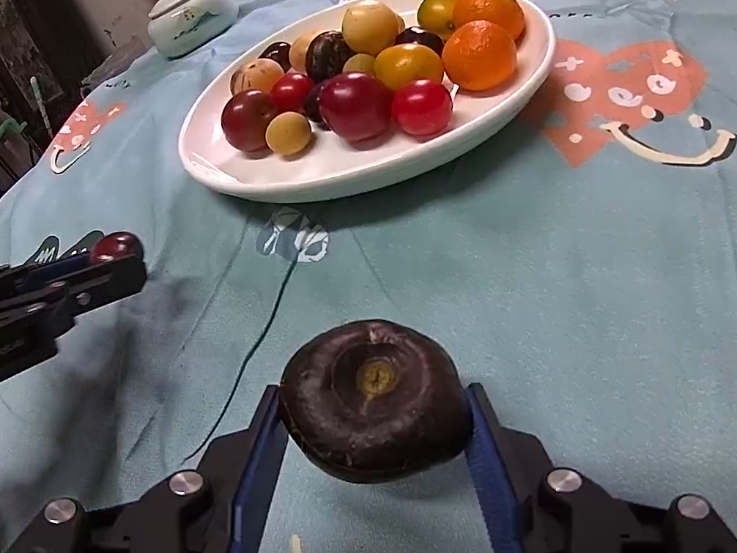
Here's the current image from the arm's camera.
> Which direction in the image, down or up, should the dark wrinkled fruit @ 373,403 be moved toward the white plate @ 348,179? Return JSON.
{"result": "up"}
> Tell me the move, in the camera's own directions (left/right, up/down, forward/back), that brings the red tomato @ 421,106 to where the dark wrinkled fruit @ 373,403 is. Answer in metres. Round it. Count right and down and forward as positive. Return JSON.
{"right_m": -0.02, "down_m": 0.12, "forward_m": -0.11}
> is the dark wrinkled fruit @ 373,403 less than 0.066m across
Return JSON.
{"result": true}
> Suppose the dark wrinkled fruit @ 373,403 doesn't move. Would the white plate @ 348,179 have to travel farther from the camera or closer to the camera to reach it? Return JSON.
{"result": "closer"}
